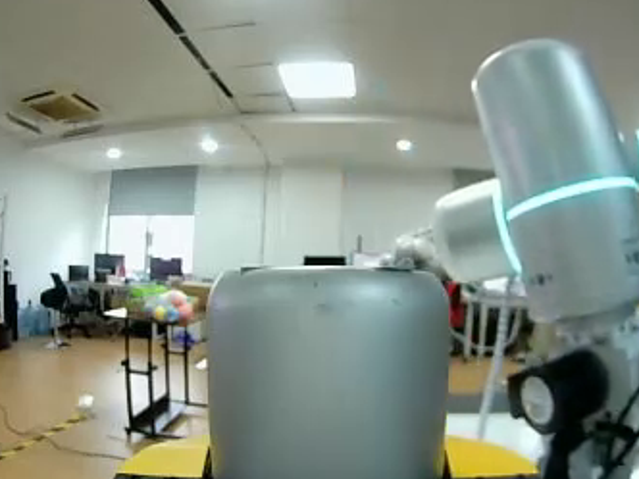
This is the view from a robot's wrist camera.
(1) Is the spot at <408, 106> less than 8 meters away from where the picture was taken?
A. Yes
B. No
Solution: A
(2) Where along the depth axis is the spot at <191, 401>, counting from the camera?
A. 2.78 meters
B. 4.50 meters
Solution: A
(3) How far is the spot at <584, 251> from where the picture was taken?
A. 0.20 meters
B. 0.10 meters
Solution: A
(4) The spot at <91, 301> is less than 2.9 meters from camera, true?
A. No
B. Yes
Solution: A
(5) For the log: distance between the spot at <191, 401> and the spot at <91, 301>?
A. 8.28 meters
B. 1.86 meters
C. 3.06 meters
D. 5.03 meters
Solution: C
